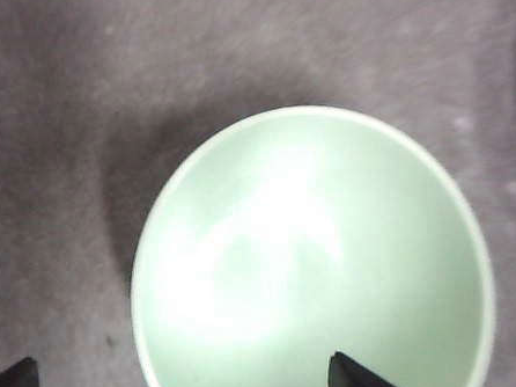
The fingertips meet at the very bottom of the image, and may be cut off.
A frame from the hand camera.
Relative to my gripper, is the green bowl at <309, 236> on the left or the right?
right
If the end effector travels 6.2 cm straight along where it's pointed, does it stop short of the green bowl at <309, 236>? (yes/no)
yes
